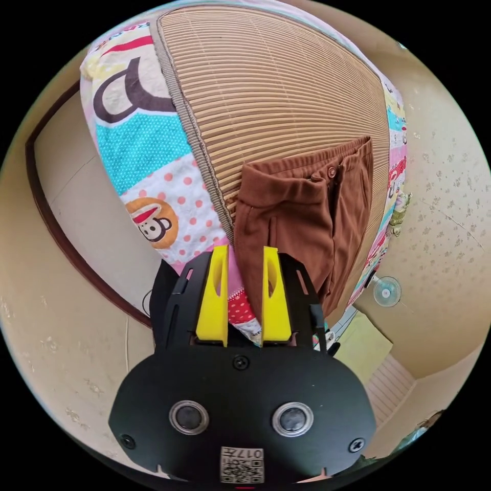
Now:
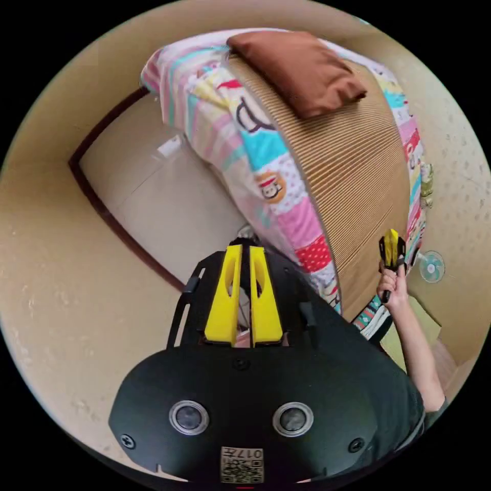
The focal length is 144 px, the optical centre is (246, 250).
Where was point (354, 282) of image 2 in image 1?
hidden
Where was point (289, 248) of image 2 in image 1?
hidden
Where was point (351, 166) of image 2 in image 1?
hidden
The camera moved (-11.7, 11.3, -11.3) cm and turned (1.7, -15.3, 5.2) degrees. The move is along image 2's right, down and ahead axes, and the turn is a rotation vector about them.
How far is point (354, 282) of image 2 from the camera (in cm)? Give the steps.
Match in image 1: hidden, so can't triangulate
Estimated depth ≈ 54.4 cm
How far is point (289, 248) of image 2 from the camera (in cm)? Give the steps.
Match in image 1: hidden, so can't triangulate
Estimated depth ≈ 40.3 cm
